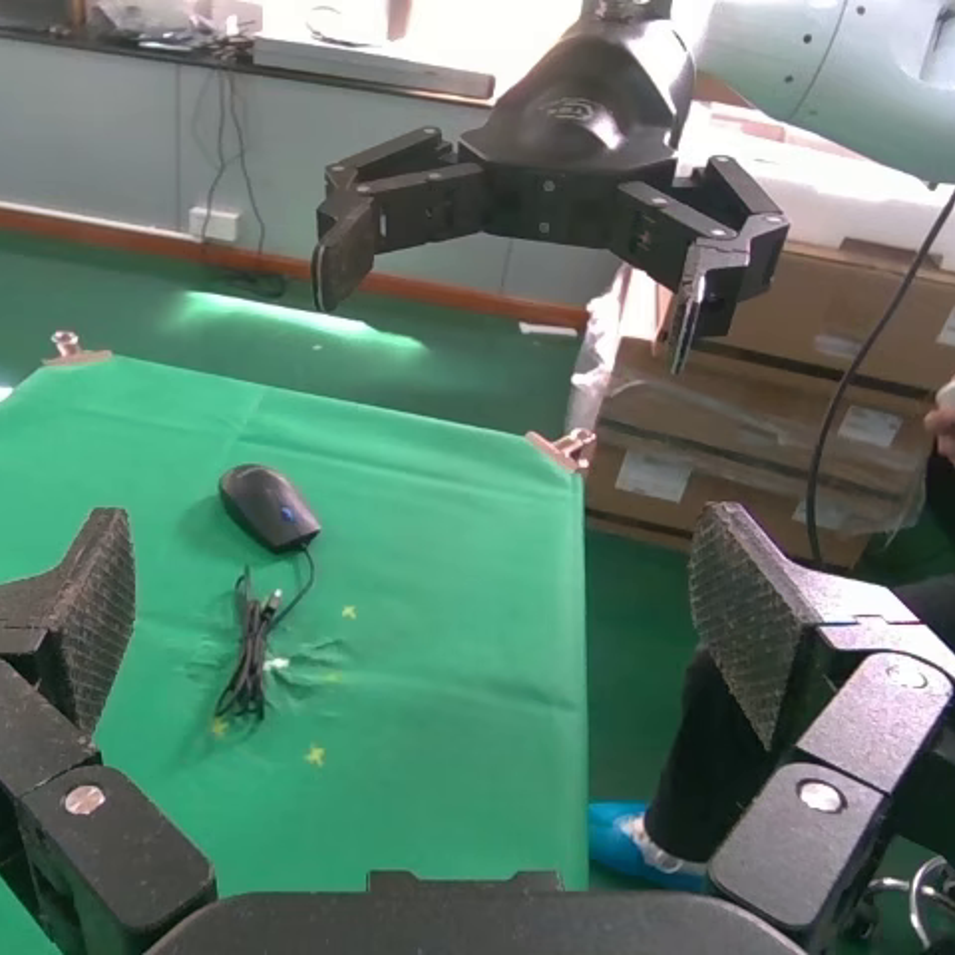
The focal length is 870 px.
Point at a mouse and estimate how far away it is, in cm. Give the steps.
Position in the image: (269, 508)
Edges: (243, 528), (293, 486)
Size in pixels = √((293 - 243)² + (528 - 486)²) = 65 px
Real size ≈ 5.9 cm
Depth = focal length · real size / size in pixels = 870 · 5.9 / 65 = 79.0 cm
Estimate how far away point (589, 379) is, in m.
1.984
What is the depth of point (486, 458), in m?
0.868
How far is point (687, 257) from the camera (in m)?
0.272
